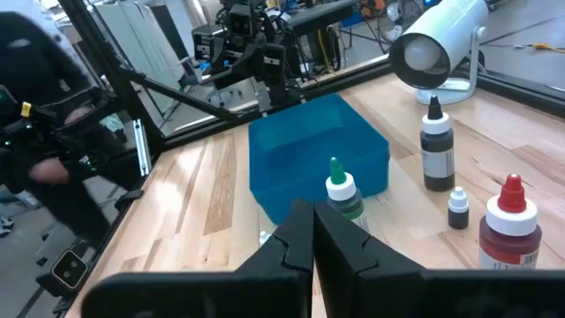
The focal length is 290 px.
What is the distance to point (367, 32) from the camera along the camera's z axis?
3475 mm

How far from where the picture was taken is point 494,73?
0.521 metres

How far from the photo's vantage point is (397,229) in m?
0.326

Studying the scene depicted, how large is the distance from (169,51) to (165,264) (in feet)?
12.269

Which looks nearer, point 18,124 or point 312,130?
point 312,130

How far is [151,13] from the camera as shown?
3.336 metres

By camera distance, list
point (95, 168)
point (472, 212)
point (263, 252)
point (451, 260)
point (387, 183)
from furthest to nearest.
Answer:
point (95, 168), point (387, 183), point (472, 212), point (451, 260), point (263, 252)

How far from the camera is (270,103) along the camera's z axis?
75.5 cm

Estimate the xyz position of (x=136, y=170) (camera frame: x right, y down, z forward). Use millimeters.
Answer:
(-421, 29, 812)

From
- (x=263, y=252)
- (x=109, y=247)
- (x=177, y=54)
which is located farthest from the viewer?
(x=177, y=54)

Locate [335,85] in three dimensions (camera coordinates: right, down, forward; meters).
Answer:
(0.139, -0.201, 0.761)

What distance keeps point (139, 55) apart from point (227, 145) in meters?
3.334

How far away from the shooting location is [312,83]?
2.775 ft

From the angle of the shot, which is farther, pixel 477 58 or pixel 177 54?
pixel 177 54

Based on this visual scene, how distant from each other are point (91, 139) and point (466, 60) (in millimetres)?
935

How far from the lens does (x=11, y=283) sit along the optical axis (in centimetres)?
201.9

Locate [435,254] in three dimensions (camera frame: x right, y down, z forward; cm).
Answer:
(15.3, 9.5, 28.5)

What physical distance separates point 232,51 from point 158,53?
347.3 centimetres

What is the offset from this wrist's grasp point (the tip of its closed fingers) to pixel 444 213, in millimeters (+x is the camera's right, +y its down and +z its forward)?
(172, 41, 213)

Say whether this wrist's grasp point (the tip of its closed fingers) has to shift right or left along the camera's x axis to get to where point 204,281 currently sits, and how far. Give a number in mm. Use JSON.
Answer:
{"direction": "left", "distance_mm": 20}

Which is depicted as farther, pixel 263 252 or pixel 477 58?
pixel 477 58

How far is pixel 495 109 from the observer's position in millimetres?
460

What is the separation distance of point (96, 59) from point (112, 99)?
0.130 m

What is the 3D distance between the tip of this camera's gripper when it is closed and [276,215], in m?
0.271

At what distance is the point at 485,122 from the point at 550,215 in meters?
0.202

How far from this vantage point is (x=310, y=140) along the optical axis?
57.1cm

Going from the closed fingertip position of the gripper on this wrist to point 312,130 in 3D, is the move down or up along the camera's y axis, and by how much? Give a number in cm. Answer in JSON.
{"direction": "up", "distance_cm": 8.0}
